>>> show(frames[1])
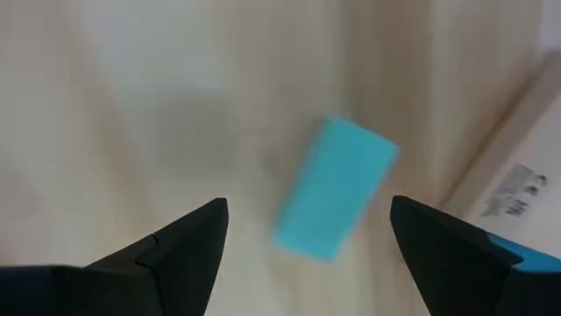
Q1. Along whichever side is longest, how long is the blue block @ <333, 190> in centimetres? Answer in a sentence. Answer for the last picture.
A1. From one end to the other, the blue block @ <333, 190> is roughly 6 centimetres.

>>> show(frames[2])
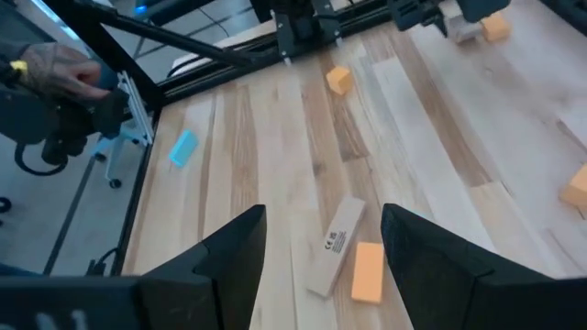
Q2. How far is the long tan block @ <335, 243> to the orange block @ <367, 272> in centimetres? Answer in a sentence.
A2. The distance of the long tan block @ <335, 243> from the orange block @ <367, 272> is about 5 centimetres.

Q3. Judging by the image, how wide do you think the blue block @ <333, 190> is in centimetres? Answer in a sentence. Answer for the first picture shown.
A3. The blue block @ <333, 190> is roughly 3 centimetres across.

